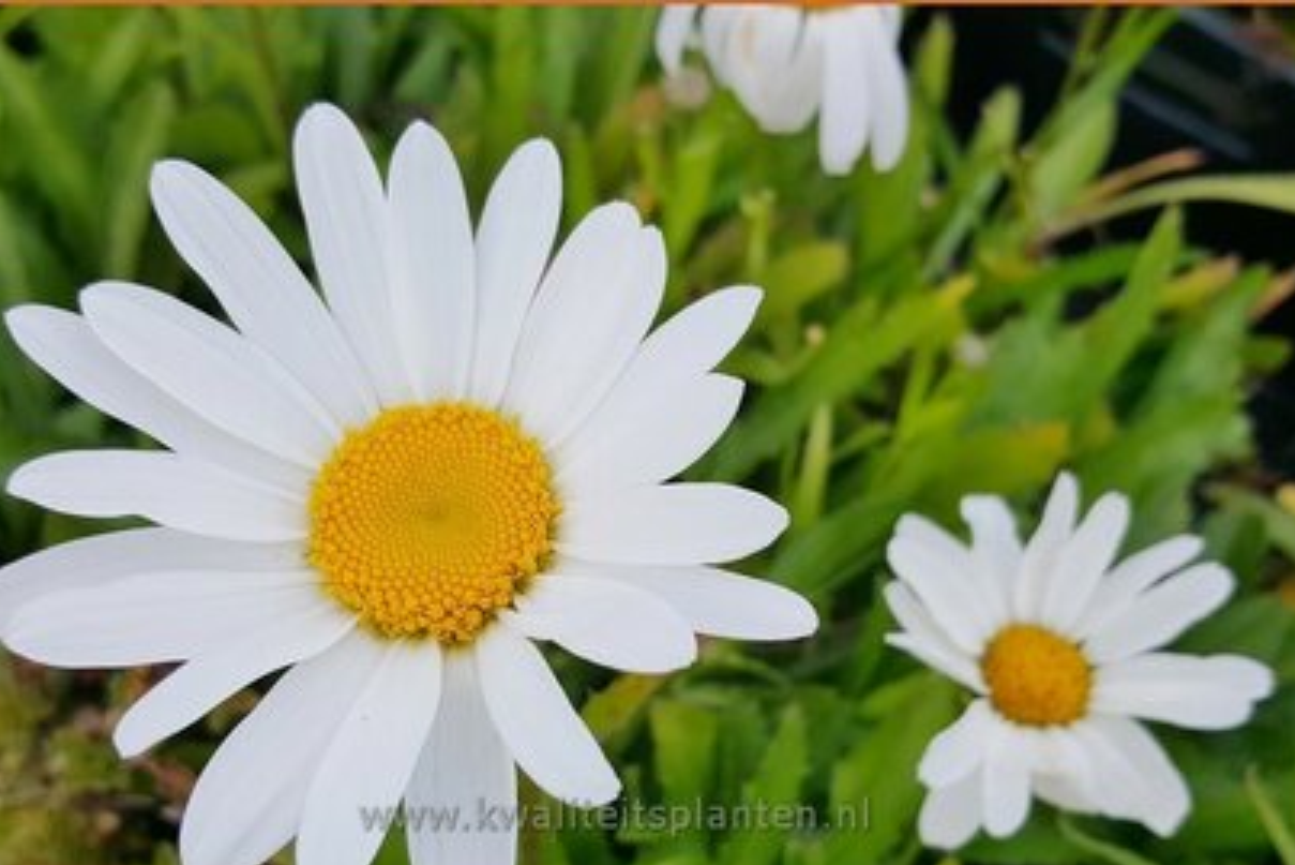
| the yellow disc floret seen at (432, 519) camera distance | 25 cm |
| farther of the spot at (1245, 863) and the elongated white petal seen at (114, 567) | the spot at (1245, 863) |
| Distance (the elongated white petal seen at (114, 567), the yellow disc floret seen at (432, 519)) | 3 cm |
